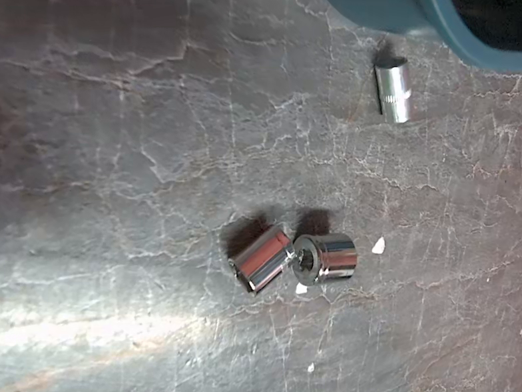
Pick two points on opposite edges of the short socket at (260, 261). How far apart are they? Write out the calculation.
Real span ≈ 2.2 cm
Endpoints: (240, 279), (288, 238)
Span in the image = √((288 − 240)² + (279 − 238)²) = 63 px
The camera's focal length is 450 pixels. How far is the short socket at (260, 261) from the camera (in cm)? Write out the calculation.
Distance from the camera = focal length × real span / span in the image = 450 × 2.2 / 63 = 15.7 cm
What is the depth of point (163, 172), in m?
0.15
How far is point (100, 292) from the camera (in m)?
0.14
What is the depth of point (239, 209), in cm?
16.8
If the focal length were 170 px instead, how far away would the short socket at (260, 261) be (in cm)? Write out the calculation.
Distance from the camera = focal length × real span / span in the image = 170 × 2.2 / 63 = 5.9 cm
